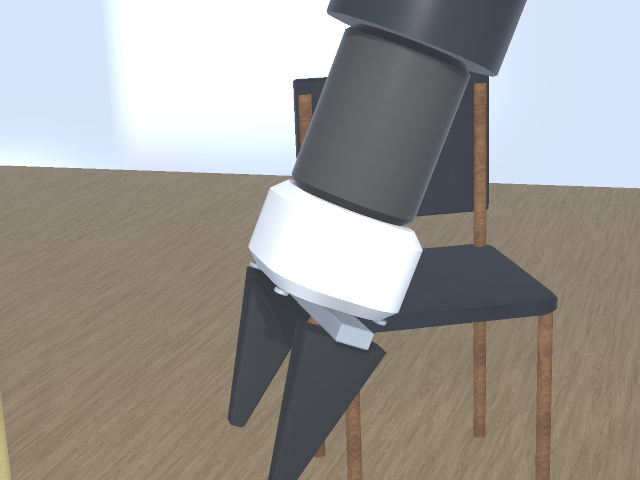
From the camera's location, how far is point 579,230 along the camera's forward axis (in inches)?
167.77

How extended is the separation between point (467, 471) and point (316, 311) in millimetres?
2125

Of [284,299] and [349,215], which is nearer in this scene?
[349,215]

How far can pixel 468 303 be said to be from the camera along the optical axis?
208.3cm

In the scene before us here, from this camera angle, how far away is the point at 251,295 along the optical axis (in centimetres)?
41.3

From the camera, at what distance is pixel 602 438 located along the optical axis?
8.343ft

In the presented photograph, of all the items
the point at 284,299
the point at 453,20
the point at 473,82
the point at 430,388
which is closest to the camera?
the point at 453,20

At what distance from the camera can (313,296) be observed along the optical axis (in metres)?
0.36

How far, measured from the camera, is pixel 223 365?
3.06 meters

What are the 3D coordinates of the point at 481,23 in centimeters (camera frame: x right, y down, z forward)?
(5.1, -6.9, 35.3)

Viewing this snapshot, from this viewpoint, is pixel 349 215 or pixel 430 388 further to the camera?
pixel 430 388

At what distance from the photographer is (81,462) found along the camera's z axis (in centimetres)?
252.4

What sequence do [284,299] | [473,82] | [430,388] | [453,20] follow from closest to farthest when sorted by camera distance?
[453,20] < [284,299] < [473,82] < [430,388]

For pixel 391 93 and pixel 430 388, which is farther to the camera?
pixel 430 388

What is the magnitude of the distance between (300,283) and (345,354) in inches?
1.06

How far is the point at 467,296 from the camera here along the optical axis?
212.2 cm

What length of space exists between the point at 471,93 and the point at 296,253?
2.06 m

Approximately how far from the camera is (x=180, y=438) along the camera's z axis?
2.63 m

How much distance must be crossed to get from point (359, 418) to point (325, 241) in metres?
1.76

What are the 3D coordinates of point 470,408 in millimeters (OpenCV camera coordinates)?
(370, 414, 2728)

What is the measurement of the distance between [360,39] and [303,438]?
0.432 ft

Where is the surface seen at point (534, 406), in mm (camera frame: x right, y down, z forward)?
(527, 409, 2725)

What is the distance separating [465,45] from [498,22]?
0.01m
